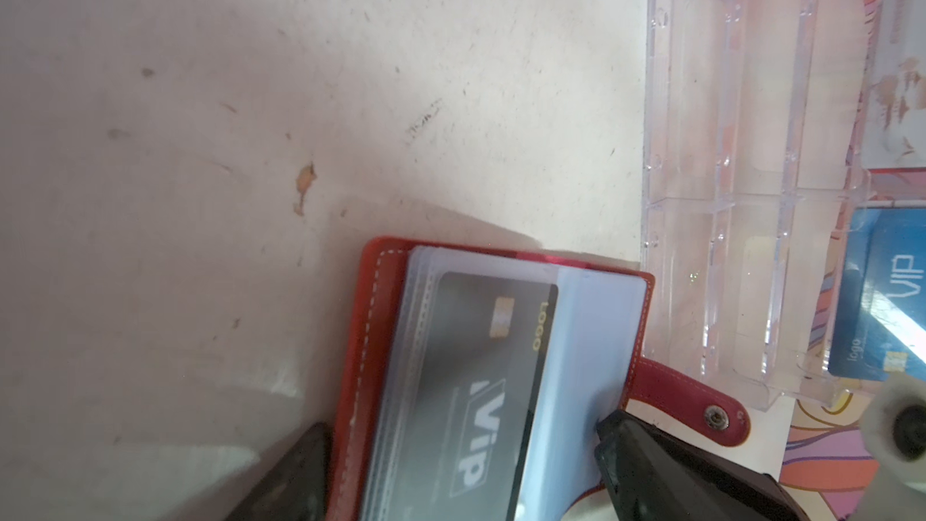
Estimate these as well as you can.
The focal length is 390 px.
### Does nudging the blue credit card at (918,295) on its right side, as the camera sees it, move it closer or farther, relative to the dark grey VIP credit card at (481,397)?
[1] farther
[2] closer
[2] closer

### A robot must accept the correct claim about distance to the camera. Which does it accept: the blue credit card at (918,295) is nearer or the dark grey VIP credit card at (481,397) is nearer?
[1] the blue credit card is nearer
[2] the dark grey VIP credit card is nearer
[2] the dark grey VIP credit card is nearer

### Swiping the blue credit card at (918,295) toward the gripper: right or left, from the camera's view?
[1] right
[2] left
[2] left

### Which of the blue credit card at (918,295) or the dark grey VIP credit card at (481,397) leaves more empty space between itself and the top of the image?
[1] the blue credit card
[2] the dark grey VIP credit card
[2] the dark grey VIP credit card

